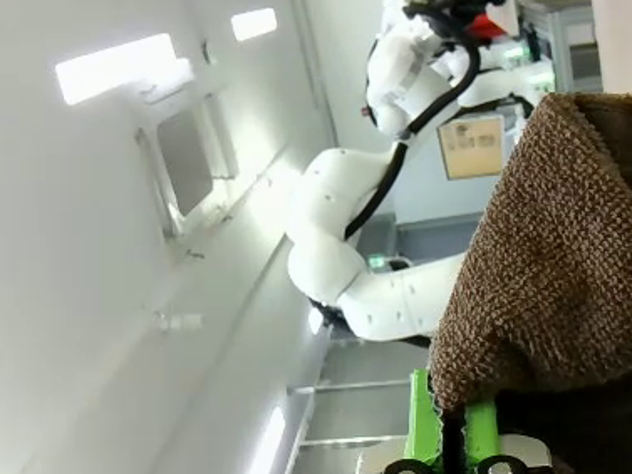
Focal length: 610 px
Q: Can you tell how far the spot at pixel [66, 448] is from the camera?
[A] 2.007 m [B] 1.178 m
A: [A]
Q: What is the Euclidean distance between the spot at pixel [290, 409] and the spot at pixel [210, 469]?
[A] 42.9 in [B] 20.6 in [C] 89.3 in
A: [A]
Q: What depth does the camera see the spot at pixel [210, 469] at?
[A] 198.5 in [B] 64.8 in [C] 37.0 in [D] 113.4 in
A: [D]
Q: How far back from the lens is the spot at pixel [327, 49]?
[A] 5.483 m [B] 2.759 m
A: [A]
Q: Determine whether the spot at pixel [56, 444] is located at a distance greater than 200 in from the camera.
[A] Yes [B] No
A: [B]
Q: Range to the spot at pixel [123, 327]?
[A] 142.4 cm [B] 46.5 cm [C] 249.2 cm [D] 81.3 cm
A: [C]
